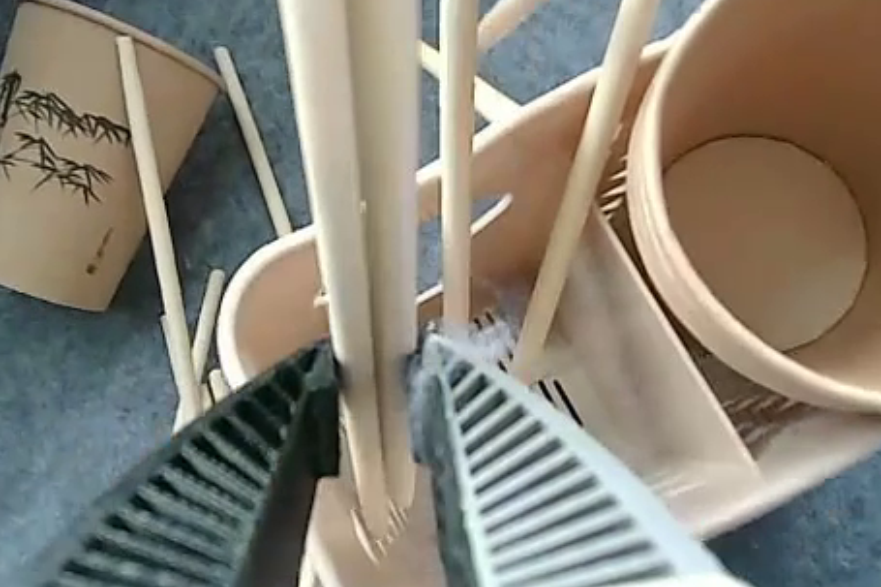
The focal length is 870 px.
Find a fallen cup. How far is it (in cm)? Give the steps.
Pixel: (62, 154)
Edges: (25, 295), (124, 23)
Size in pixels = √((124 - 25)² + (295 - 23)²) = 289 px
Actual size ≈ 9.0 cm
Distance from the camera = focal length · actual size / size in pixels = 870 · 9.0 / 289 = 27.1 cm
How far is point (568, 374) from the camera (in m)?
0.28
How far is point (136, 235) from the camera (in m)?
0.29
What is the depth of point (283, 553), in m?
0.11
